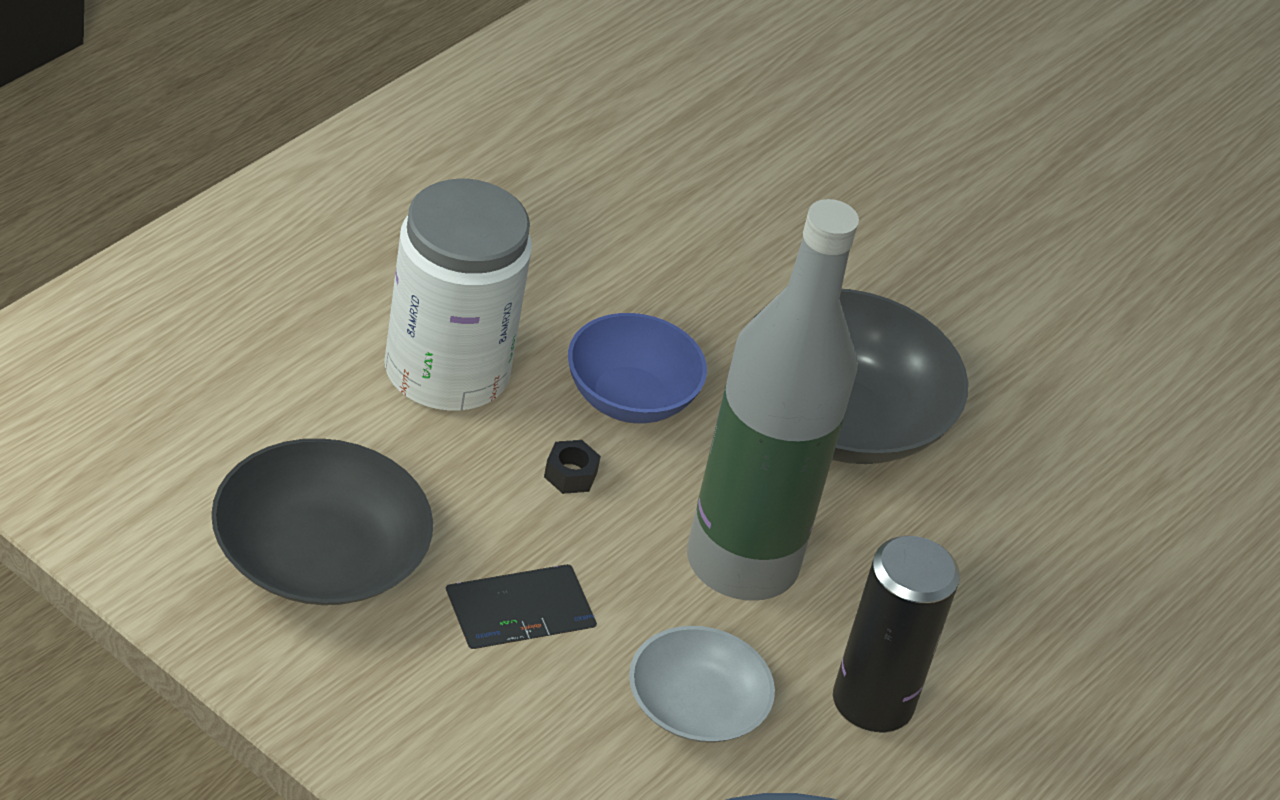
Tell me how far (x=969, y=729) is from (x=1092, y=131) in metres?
0.630

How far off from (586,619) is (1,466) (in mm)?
389

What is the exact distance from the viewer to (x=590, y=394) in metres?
1.970

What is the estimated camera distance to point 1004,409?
2.068 metres

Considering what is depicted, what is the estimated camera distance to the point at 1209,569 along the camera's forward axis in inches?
78.26

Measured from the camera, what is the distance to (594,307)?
207.8 cm

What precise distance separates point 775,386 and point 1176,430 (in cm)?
42.7

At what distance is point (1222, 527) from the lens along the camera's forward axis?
2.018 metres

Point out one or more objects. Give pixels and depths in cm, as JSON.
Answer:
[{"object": "card", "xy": [520, 606], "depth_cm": 187.2}, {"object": "bottle", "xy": [779, 422], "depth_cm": 179.0}]

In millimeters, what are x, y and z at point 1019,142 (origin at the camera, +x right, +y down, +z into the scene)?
(294, -200, 2282)

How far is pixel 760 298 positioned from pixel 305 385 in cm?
34.3

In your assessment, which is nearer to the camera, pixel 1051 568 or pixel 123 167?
pixel 1051 568

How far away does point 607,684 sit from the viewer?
1838mm

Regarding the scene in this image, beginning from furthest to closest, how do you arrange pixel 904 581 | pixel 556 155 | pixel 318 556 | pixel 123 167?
pixel 123 167 → pixel 556 155 → pixel 318 556 → pixel 904 581

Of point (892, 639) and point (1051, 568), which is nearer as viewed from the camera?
point (892, 639)

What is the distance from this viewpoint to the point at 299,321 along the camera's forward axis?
2.024 metres

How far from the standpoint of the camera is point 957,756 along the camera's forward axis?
1840 millimetres

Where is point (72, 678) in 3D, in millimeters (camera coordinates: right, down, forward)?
(-555, 273, 2881)
